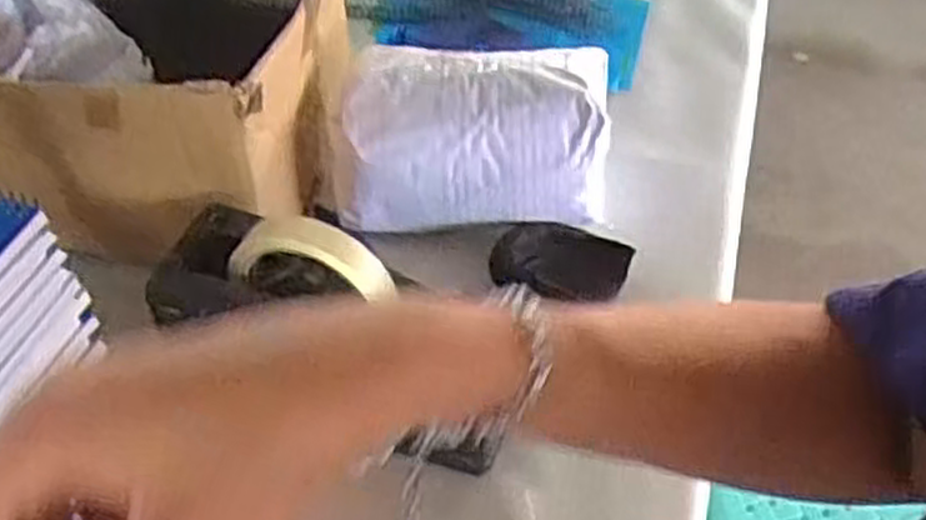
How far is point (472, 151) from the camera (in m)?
0.620
